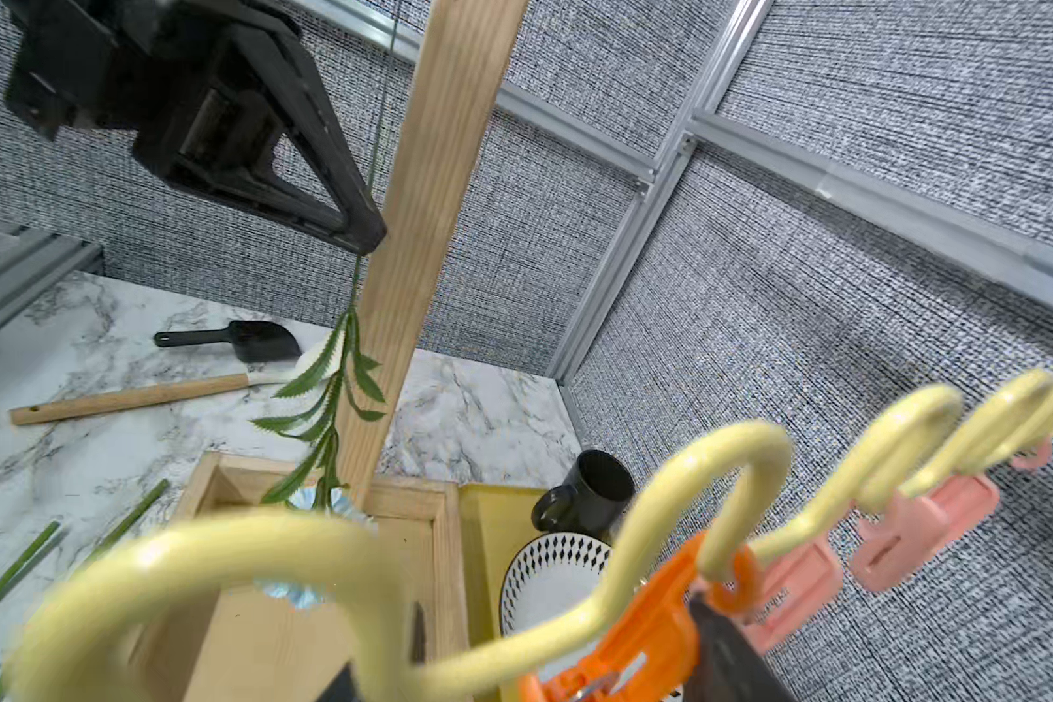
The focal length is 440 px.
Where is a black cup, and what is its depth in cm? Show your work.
Pixel: (581, 507)
Edges: (563, 531), (614, 457)
Size in pixels = √((614 - 563)² + (531 - 457)²) = 90 px
Actual size ≈ 11.2 cm
Distance = focal length × actual size / size in pixels = 440 × 11.2 / 90 = 54.8 cm
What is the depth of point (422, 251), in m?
0.303
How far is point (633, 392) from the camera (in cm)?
73.6
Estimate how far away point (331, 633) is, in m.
0.378
